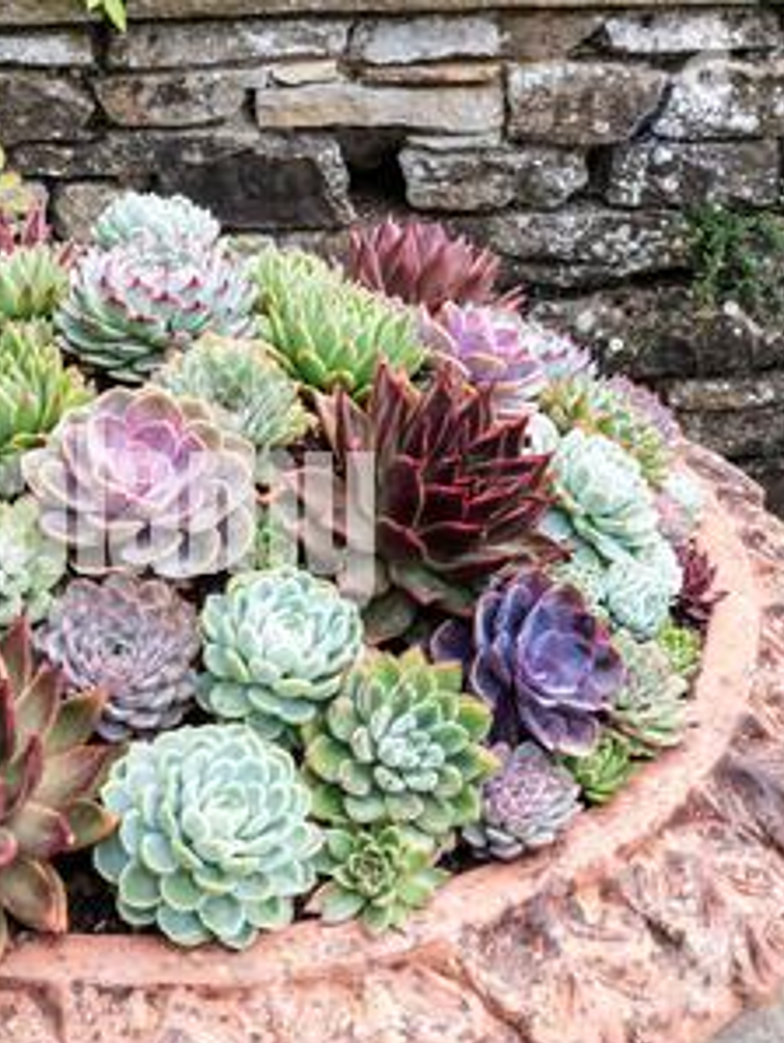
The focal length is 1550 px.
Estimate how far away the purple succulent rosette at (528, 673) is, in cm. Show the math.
Edges: (478, 597), (599, 738)
Real size ≈ 14.2 cm
Size in the image = √((599 - 478)² + (738 - 597)²) = 186 px
Depth = focal length · real size / size in the image = 1550 · 14.2 / 186 = 118.3 cm
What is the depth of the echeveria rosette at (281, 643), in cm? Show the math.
Edges: (283, 565), (283, 742)
Real size ≈ 13.2 cm
Size in the image = 742 - 565 = 177 px
Depth = focal length · real size / size in the image = 1550 · 13.2 / 177 = 115.6 cm
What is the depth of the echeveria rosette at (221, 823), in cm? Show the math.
Edges: (92, 848), (323, 847)
Real size ≈ 15.9 cm
Size in the image = √((323 - 92)² + (848 - 847)²) = 231 px
Depth = focal length · real size / size in the image = 1550 · 15.9 / 231 = 106.7 cm
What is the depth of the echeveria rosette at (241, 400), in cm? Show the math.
Edges: (179, 351), (307, 434)
Real size ≈ 12.9 cm
Size in the image = √((307 - 179)² + (434 - 351)²) = 153 px
Depth = focal length · real size / size in the image = 1550 · 12.9 / 153 = 130.7 cm
